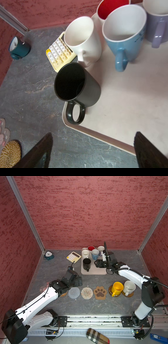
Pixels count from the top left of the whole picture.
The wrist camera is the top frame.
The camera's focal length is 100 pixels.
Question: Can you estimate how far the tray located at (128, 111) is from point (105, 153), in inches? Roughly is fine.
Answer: 4 inches.

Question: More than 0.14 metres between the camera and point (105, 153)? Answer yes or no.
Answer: Yes.

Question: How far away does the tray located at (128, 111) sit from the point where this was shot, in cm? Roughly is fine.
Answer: 23 centimetres.

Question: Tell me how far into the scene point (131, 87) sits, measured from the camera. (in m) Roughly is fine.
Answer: 0.24 metres.

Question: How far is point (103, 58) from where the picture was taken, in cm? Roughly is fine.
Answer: 30 centimetres.

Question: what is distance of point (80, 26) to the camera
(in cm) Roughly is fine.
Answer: 27 centimetres.

